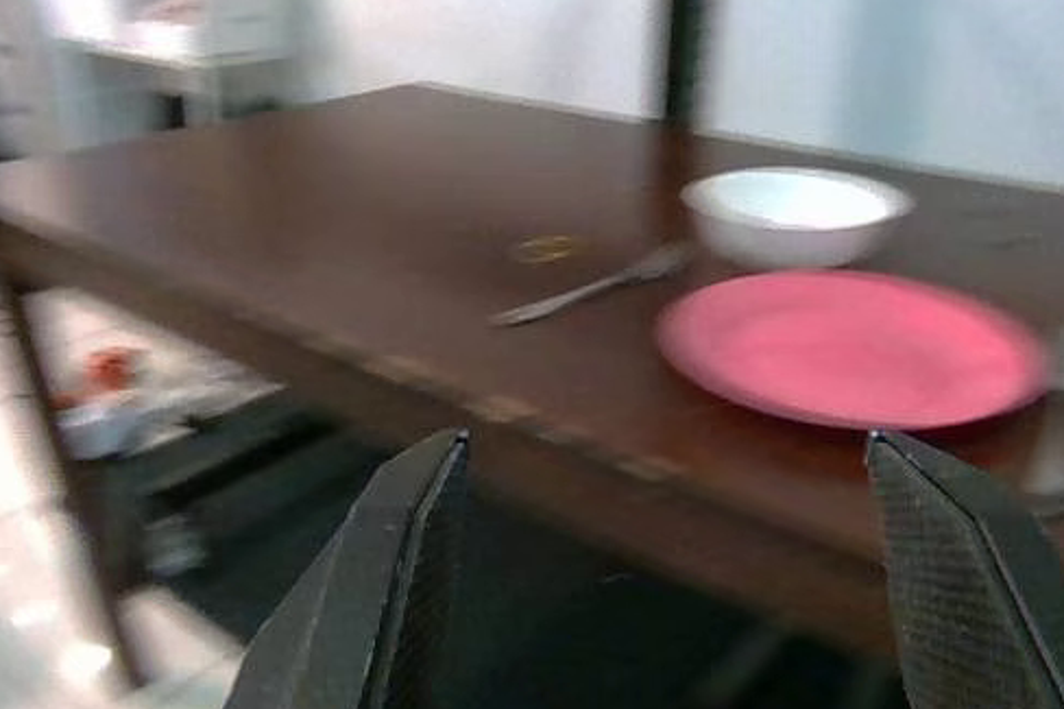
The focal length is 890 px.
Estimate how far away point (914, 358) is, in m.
0.523
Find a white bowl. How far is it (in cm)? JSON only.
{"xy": [772, 201], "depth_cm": 70.5}
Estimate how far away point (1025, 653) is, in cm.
7.1
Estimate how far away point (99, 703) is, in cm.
120.0
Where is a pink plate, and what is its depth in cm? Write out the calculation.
Position in the image: (849, 350)
Endpoints: (658, 342), (1042, 356)
Size in pixels = √((1042 − 658)² + (356 − 342)²) = 384 px
True size ≈ 22.3 cm
Distance from the camera = focal length × true size / size in pixels = 890 × 22.3 / 384 = 51.7 cm
